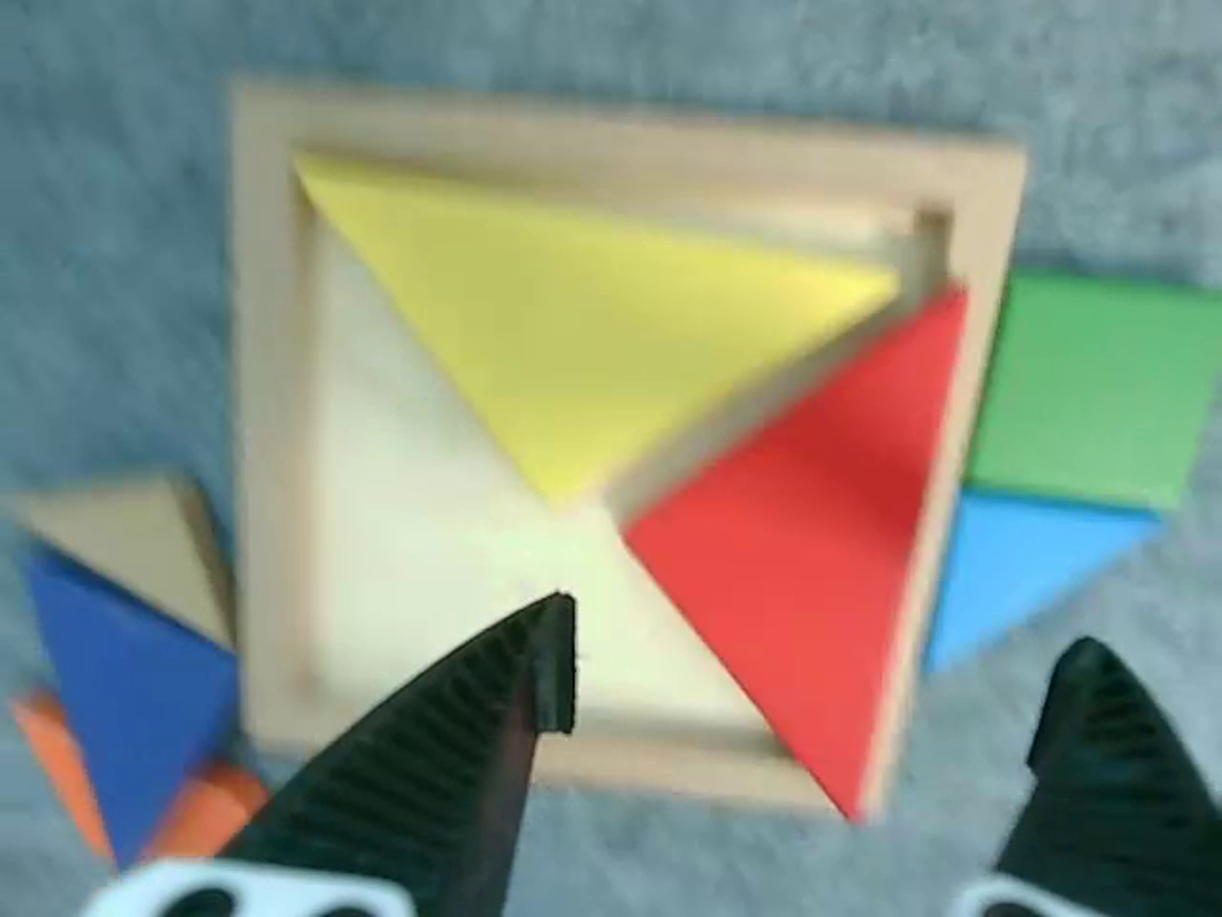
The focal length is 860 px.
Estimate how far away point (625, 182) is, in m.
0.133
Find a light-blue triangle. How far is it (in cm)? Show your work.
Location: (1024, 562)
Opposite edges: (977, 493), (1048, 604)
Apparent size = √((1048 − 977)² + (604 − 493)²) = 132 px
Physical size ≈ 2.3 cm
Depth = focal length × physical size ÷ apparent size = 860 × 2.3 ÷ 132 = 15.0 cm
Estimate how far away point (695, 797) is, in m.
0.173
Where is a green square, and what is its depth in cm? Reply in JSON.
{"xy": [1089, 390], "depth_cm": 13.5}
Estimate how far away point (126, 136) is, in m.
0.145
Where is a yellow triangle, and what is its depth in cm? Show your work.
Location: (573, 325)
Opposite edges: (543, 493), (598, 212)
Apparent size = √((598 − 543)² + (493 − 212)²) = 286 px
Physical size ≈ 4.7 cm
Depth = focal length × physical size ÷ apparent size = 860 × 4.7 ÷ 286 = 14.1 cm
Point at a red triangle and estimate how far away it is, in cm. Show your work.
Location: (823, 554)
Opposite edges: (660, 502), (908, 554)
Apparent size = √((908 − 660)² + (554 − 502)²) = 253 px
Physical size ≈ 4.2 cm
Depth = focal length × physical size ÷ apparent size = 860 × 4.2 ÷ 253 = 14.3 cm
